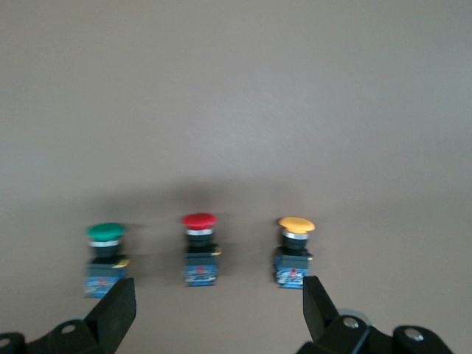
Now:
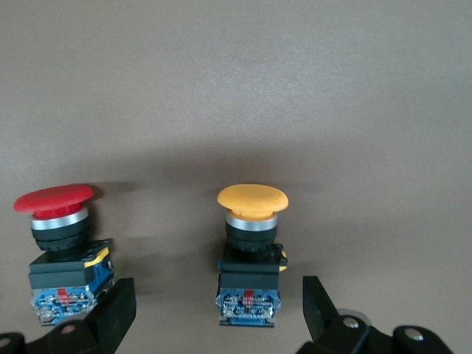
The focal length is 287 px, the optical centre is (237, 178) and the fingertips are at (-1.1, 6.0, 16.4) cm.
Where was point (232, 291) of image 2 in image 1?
[286, 269]
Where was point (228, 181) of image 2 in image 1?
[282, 214]
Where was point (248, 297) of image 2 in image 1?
[293, 272]
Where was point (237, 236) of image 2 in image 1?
[289, 241]
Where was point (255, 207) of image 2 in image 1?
[299, 228]
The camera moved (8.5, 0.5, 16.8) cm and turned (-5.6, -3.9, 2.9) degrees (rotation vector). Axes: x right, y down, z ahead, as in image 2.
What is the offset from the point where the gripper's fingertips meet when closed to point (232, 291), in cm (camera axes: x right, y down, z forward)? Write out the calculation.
Same point in image 1: (286, 269)
Lens distortion: small
With the camera's turn undone = (286, 269) rotated by (5.6, 3.9, -2.9) degrees = (309, 237)
Parallax in x = 309 - 232 = 77 px
Pixels from centre = 309 - 237 = 72 px
Depth = (focal length * move right - pixels from centre * move ahead) / parallax = (287 * 8.5 - 72 * 16.8) / 77 = (2439.5 - 1209.6) / 77 = 1229.9 / 77 = 16.0 cm
Right of the camera = (x - centre x) * depth / focal length = (232 - 237) * 16.0 / 287 = -0.3 cm
Down from the camera = (y - centre y) * depth / focal length = (291 - 178) * 16.0 / 287 = 6.3 cm
Offset = (right, down, depth) - fingertips = (-0.3, 6.3, 16.0) - (-1.1, 6.0, 16.4) = (0.8, 0.3, -0.4) cm
If I closed now, would that point be between the fingertips? yes
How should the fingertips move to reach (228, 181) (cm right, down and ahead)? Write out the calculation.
Same point in image 1: (282, 214)
Lens distortion: small
With the camera's turn undone = (282, 214) rotated by (5.6, 3.9, -2.9) degrees = (303, 183)
Parallax in x = 303 - 228 = 75 px
Pixels from centre = 303 - 237 = 66 px
Depth = (focal length * move right - pixels from centre * move ahead) / parallax = (287 * 8.5 - 66 * 16.8) / 75 = (2439.5 - 1108.8) / 75 = 1330.7 / 75 = 17.7 cm
Right of the camera = (x - centre x) * depth / focal length = (228 - 237) * 17.7 / 287 = -0.6 cm
Down from the camera = (y - centre y) * depth / focal length = (181 - 178) * 17.7 / 287 = 0.2 cm
Offset = (right, down, depth) - fingertips = (-0.6, 0.2, 17.7) - (-1.1, 6.0, 16.4) = (0.5, -5.8, 1.3) cm
If I closed now, would that point be between the fingertips? no
